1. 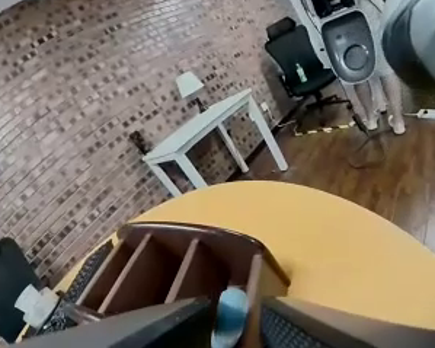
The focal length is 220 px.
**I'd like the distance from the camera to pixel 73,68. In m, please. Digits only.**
1.45

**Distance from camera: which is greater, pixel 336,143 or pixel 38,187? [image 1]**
pixel 336,143

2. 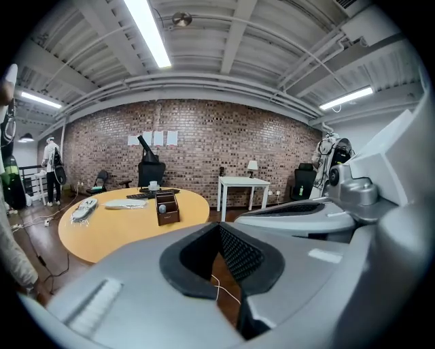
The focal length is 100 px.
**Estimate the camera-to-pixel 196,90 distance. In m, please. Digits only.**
1.88

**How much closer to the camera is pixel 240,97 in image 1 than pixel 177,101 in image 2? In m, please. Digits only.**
0.27

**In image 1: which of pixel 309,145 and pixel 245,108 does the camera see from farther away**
pixel 245,108

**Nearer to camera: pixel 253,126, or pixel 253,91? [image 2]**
pixel 253,91

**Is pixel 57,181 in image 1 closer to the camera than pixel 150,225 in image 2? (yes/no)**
No

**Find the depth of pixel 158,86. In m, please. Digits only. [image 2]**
1.51

